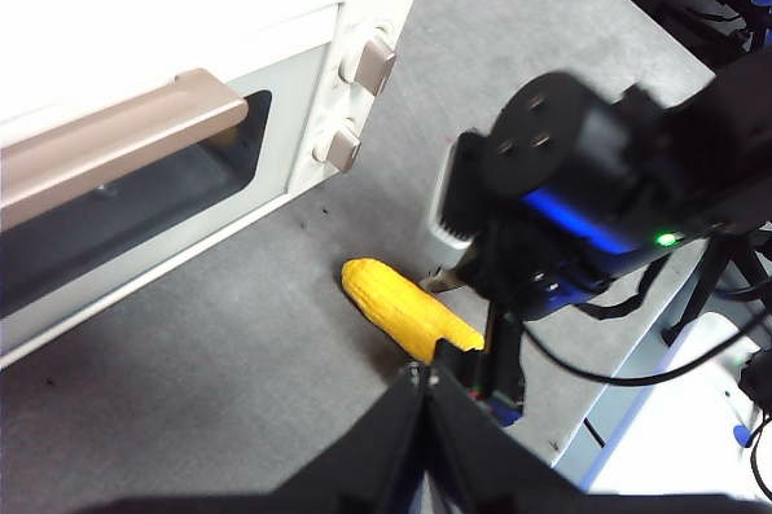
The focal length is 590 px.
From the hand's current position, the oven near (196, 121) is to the left.
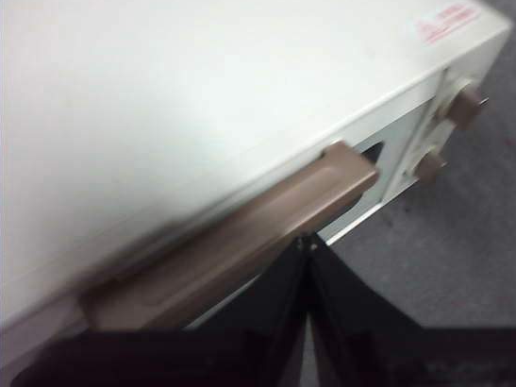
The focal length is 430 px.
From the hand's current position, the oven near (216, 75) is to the left.
